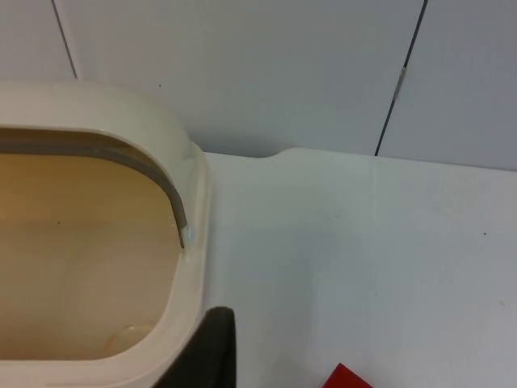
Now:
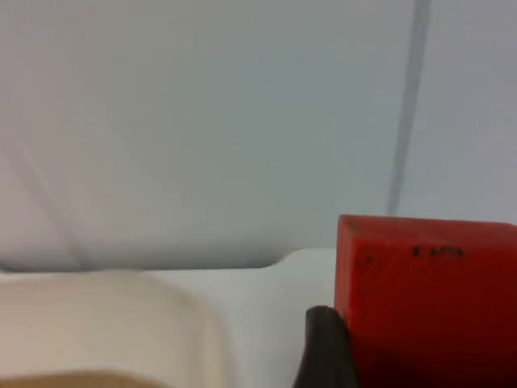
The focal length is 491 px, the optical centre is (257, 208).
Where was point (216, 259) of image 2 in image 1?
[212, 146]
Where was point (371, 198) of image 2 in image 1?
[365, 97]
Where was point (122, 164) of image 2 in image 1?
[136, 23]
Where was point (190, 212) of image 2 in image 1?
[193, 88]
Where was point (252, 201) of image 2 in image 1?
[253, 85]
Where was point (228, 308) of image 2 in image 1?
[216, 184]
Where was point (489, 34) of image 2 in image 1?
out of view
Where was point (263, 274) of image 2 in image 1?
[254, 162]
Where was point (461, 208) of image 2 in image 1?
[446, 119]
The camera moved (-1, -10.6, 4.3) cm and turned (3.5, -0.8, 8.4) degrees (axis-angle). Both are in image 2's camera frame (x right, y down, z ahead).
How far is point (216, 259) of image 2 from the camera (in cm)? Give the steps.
Same point in image 1: (212, 146)
Lens distortion: small
With the camera's turn undone = (212, 146) rotated by (-3.5, 0.8, -8.4) degrees = (213, 183)
Parallax in y = 183 − 259 = -76 px
Pixels from centre = 183 − 208 = -25 px
Depth = (focal length × move down − pixels from centre × move ahead) ÷ parallax = (491 × (-10.6) − (-25) × 4.3) ÷ (-76) = (-5204.6 − (-107.5)) ÷ (-76) = -5097.1 ÷ (-76) = 67.1 cm
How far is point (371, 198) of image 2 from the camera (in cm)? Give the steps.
Same point in image 1: (365, 97)
Lens distortion: small
With the camera's turn undone = (365, 97) rotated by (-3.5, 0.8, -8.4) degrees = (356, 113)
Parallax in y = 113 − 198 = -85 px
Pixels from centre = 113 − 208 = -95 px
Depth = (focal length × move down − pixels from centre × move ahead) ÷ parallax = (491 × (-10.6) − (-95) × 4.3) ÷ (-85) = (-5204.6 − (-408.5)) ÷ (-85) = -4796.1 ÷ (-85) = 56.4 cm
